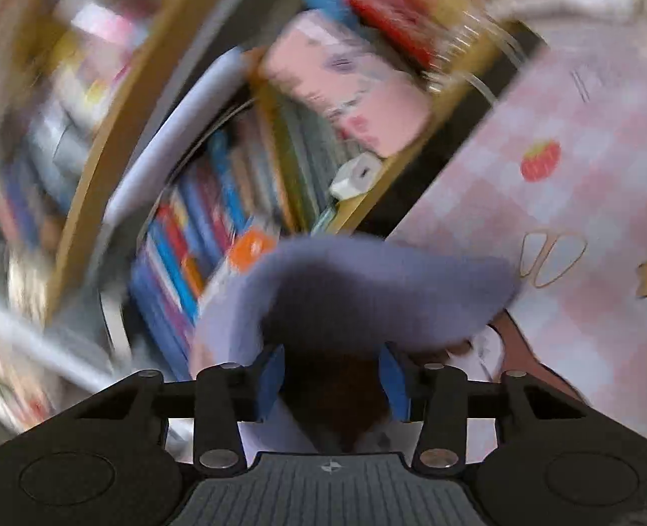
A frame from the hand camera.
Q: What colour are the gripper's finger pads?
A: The finger pads are blue.
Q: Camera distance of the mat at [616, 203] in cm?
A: 13.5 centimetres
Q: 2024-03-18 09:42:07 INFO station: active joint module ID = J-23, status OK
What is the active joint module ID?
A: The active joint module ID is J-23.
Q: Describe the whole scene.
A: The view is tilted, with a black gripper with blue pads along the bottom edge. In front of it is a curved, soft lavender item, and a pink and white checked surface with printed pictures lies on the right. On the left, a wooden shelf holds a row of colourful books, with a pink patterned item and a small white object nearby.
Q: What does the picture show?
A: A black gripper is positioned at a soft lavender item on a pink checked surface, next to a wooden shelf of books.
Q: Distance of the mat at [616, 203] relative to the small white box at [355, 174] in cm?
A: 27.5 centimetres
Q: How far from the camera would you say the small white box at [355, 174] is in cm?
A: 38.1 centimetres
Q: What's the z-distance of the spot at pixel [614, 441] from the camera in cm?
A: 4.8 centimetres
